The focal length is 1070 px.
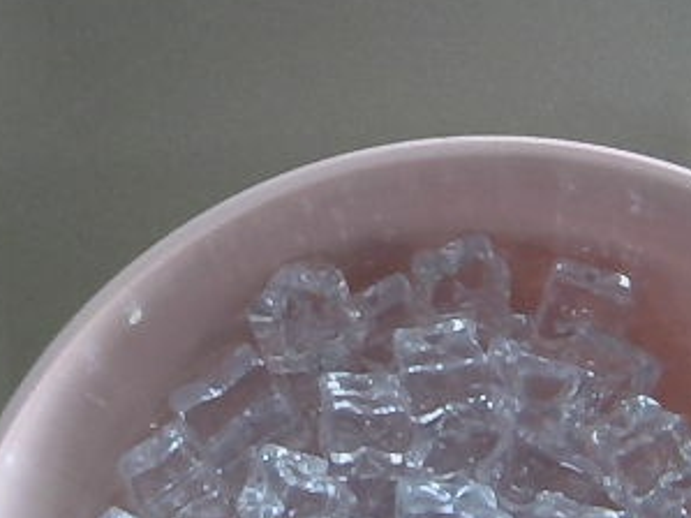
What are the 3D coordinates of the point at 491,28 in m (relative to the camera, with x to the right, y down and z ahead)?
(0.040, -0.063, 0.294)

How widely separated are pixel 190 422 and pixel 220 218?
0.075 metres

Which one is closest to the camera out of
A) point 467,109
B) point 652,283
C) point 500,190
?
point 500,190

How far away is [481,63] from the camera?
0.964 feet

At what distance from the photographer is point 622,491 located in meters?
0.246

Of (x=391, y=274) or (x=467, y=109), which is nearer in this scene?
(x=391, y=274)

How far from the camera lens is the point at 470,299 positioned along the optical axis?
249mm

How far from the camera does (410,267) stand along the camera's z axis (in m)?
0.247

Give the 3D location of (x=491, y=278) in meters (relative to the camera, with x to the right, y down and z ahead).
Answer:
(0.033, 0.004, 0.248)

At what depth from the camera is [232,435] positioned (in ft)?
0.819

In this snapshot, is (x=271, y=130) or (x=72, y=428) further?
(x=271, y=130)

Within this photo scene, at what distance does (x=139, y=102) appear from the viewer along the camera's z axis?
29.6 centimetres

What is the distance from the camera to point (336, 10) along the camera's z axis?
0.295 meters

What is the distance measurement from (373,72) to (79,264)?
98mm

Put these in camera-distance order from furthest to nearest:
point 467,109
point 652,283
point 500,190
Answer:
point 467,109 → point 652,283 → point 500,190

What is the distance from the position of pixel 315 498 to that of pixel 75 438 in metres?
0.058

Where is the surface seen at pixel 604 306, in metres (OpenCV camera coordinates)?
(0.058, 0.010, 0.247)

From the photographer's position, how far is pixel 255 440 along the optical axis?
0.250 meters

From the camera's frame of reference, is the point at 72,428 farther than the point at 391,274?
No

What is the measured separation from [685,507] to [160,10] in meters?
0.184

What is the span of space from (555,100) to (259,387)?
115 millimetres

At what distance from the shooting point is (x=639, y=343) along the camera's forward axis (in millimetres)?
249

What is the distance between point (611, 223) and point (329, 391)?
0.245ft
